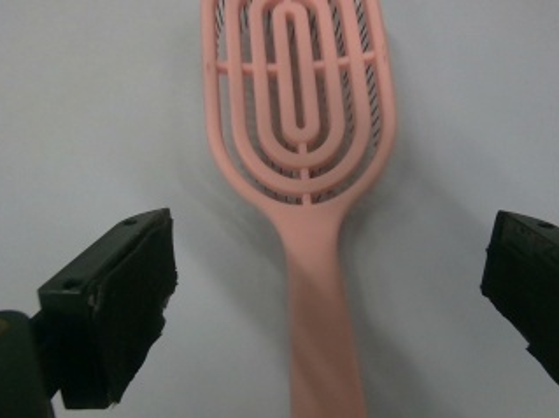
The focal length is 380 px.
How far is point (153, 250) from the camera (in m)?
0.084
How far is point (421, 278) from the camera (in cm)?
16.8
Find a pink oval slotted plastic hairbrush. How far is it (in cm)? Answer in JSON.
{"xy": [300, 91], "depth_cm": 15.3}
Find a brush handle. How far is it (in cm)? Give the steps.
Pixel: (328, 397)
Edge pixels: (291, 321), (349, 318)
Size in the image = sqrt((349 - 291)^2 + (321 - 318)^2) = 58 px
Real size: about 2.1 cm
Distance = focal length * real size / size in the image = 380 * 2.1 / 58 = 13.8 cm
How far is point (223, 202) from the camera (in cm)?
17.1
